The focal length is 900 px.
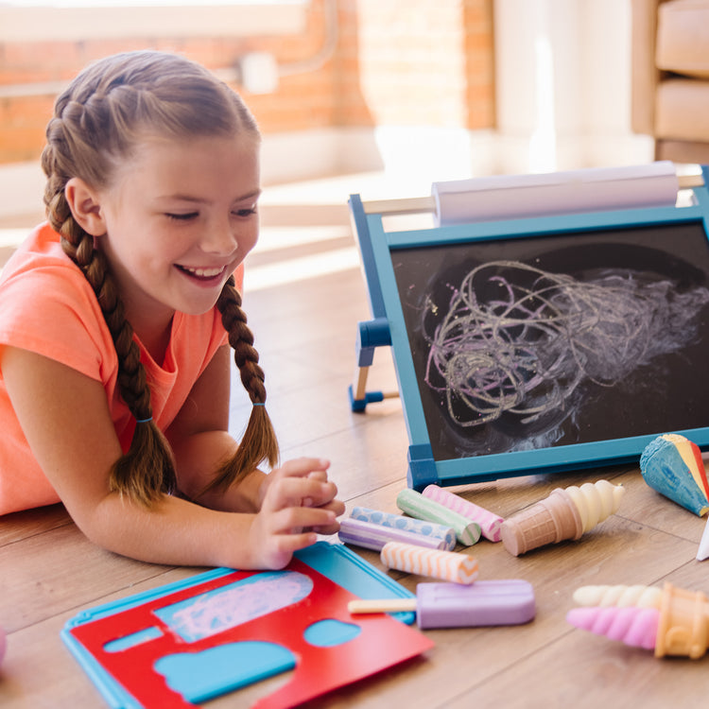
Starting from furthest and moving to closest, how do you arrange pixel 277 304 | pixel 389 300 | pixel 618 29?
1. pixel 618 29
2. pixel 277 304
3. pixel 389 300

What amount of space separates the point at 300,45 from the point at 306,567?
10.3ft

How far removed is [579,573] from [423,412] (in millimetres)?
271

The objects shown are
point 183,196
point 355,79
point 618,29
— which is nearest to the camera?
point 183,196

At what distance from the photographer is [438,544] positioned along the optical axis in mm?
896

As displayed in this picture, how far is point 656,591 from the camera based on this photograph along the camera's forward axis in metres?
0.74

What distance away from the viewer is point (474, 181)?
47.6 inches

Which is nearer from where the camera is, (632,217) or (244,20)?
(632,217)

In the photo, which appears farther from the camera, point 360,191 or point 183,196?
point 360,191

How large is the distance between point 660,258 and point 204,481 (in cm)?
66

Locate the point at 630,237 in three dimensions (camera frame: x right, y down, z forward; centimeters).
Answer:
(37, -16, 120)

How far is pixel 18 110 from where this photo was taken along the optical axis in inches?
119

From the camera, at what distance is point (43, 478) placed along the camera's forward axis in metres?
1.04

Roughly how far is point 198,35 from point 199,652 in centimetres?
300

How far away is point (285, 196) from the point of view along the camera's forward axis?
3252 millimetres

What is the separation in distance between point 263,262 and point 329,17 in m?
1.74

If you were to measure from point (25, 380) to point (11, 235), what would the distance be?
1980 millimetres

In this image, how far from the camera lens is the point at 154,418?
105cm

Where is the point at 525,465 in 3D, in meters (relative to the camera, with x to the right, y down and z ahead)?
(0.20, 0.13, 1.03)

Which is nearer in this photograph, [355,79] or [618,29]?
[618,29]

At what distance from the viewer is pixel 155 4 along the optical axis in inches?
128

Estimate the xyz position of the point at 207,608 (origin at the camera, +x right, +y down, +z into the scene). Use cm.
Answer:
(-13, 23, 82)

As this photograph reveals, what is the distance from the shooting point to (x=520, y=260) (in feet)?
3.85
